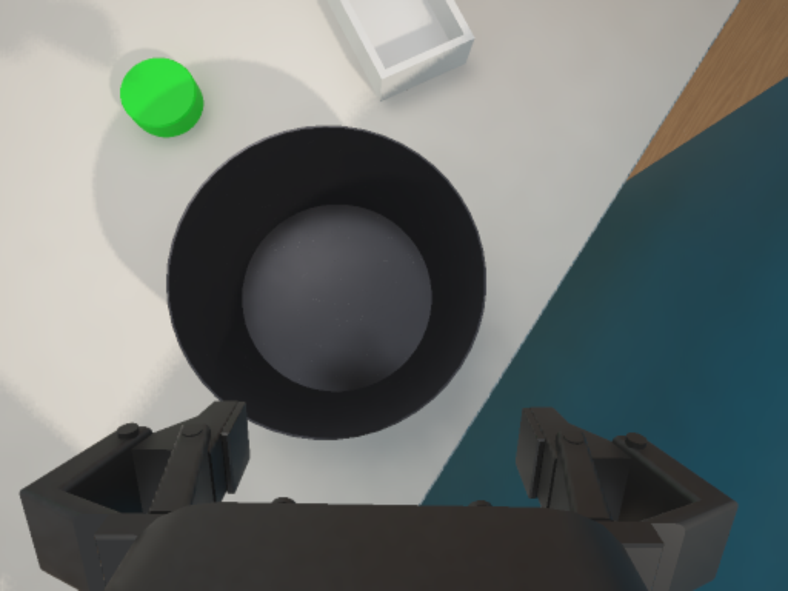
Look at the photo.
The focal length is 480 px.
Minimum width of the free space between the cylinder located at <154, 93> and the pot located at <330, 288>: 102 millimetres
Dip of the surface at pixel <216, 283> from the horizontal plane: 75 degrees
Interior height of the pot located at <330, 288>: 104 millimetres
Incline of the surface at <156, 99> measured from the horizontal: 0 degrees
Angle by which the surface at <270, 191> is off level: 77 degrees
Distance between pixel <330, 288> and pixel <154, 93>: 216 millimetres
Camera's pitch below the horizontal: 82 degrees
